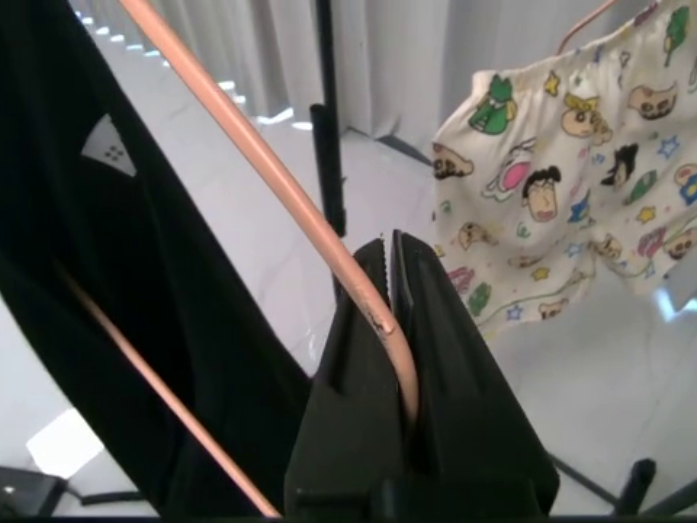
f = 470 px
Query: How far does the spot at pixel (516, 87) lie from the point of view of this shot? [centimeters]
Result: roughly 38.5 centimeters
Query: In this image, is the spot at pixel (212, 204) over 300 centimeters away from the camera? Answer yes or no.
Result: no
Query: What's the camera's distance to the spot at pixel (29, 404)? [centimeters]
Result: roughly 121.4 centimeters
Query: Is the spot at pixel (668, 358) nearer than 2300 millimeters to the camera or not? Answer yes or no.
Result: yes
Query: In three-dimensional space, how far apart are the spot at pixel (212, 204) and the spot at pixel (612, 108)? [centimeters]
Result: roughly 145.9 centimeters
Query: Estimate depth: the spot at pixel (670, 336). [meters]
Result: roughly 1.230 meters
